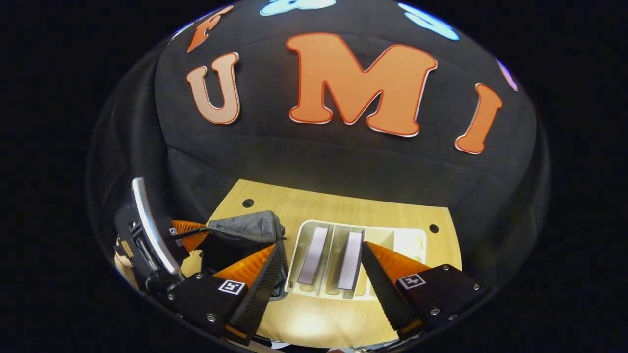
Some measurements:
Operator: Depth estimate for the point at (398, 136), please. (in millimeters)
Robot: 384
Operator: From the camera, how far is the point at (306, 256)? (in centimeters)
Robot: 26.9
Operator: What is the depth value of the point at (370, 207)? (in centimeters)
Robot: 65.4
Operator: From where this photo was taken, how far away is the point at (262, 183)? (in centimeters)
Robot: 74.7
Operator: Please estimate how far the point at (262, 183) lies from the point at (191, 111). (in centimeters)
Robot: 53.3
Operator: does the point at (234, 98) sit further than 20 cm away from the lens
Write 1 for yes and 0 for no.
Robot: 1
